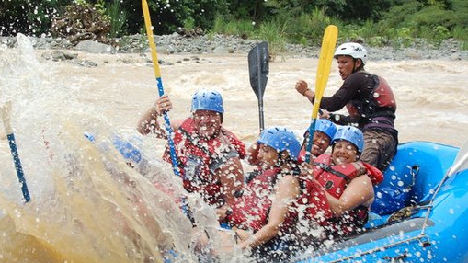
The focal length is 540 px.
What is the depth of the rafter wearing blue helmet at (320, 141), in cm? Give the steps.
Endpoints: (327, 119), (312, 159)
True size ≈ 30.9 cm
Size in the image = sqrt((327 - 312)^2 + (159 - 119)^2) = 43 px
Distance = focal length * true size / size in the image = 540 * 30.9 / 43 = 388.0 cm
